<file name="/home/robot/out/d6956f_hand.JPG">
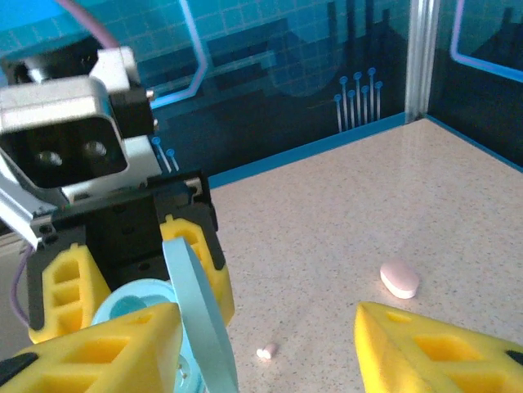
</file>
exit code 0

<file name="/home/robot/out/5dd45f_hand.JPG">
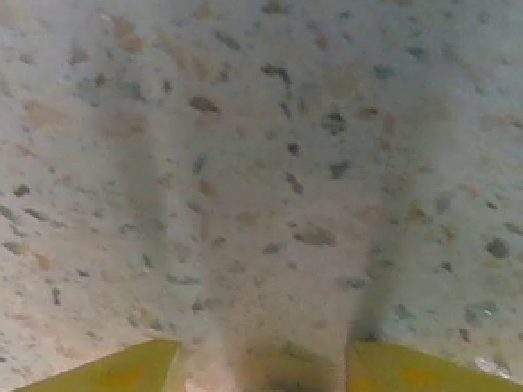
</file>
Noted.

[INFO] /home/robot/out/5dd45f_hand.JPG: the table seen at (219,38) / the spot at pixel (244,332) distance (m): 0.04
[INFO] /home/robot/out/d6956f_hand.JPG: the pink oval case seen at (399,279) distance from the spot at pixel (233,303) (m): 0.36
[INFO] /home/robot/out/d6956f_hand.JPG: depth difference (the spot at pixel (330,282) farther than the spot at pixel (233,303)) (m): 0.34
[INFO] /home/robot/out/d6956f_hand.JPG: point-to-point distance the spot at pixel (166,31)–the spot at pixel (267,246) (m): 0.46
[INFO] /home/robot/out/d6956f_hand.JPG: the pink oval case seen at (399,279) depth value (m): 0.45
